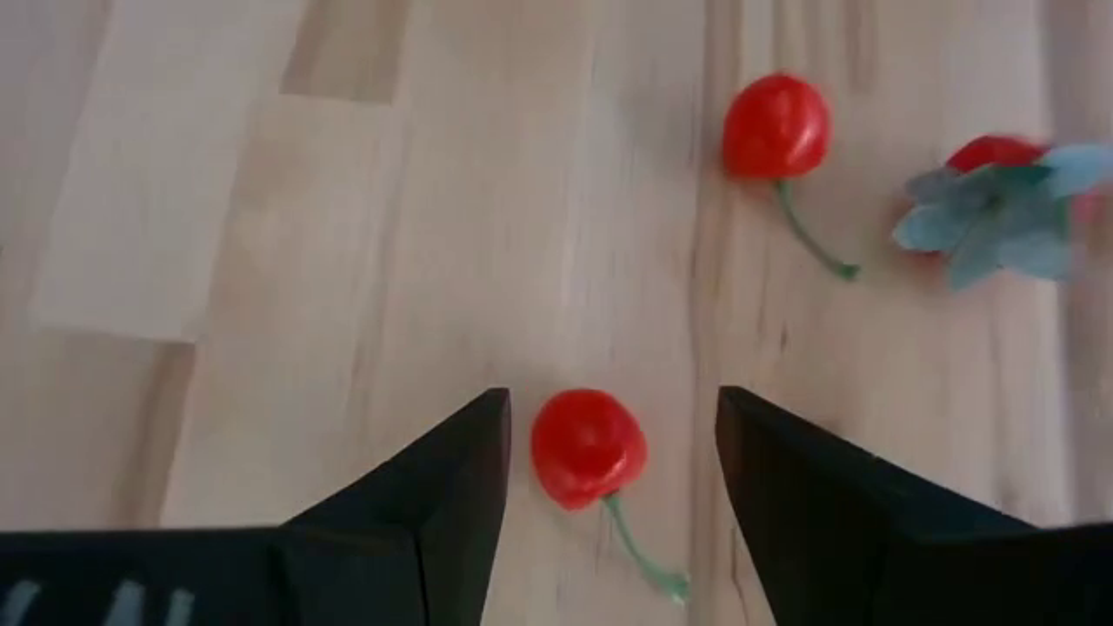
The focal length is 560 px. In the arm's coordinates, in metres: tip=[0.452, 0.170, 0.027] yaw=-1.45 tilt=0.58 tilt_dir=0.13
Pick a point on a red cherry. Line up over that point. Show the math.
Red cherry: at (585, 446)
Where the gripper would land: (613, 413)
Offset right in the image ≈ -0.006 m
Offset up in the image ≈ -0.006 m
Image right, in the arm's axes = (cos(yaw), sin(yaw)) = (cos(-1.45), sin(-1.45)) = (0.121, -0.993)
Image up, in the arm's axes = (-sin(yaw), cos(yaw)) = (0.993, 0.121)
Move = offset right × image right + offset up × image up = -0.006 × (0.121, -0.993) + (-0.006) × (0.993, 0.121) = (-0.007, 0.005) m
New position = tip + move = (0.452, 0.170) + (-0.007, 0.005) = (0.445, 0.175) m
Length of the move = √((-0.007)² + 0.005²) = 0.009 m
Already lined up (within 0.02 m)? 0.009 < 0.02, so yes
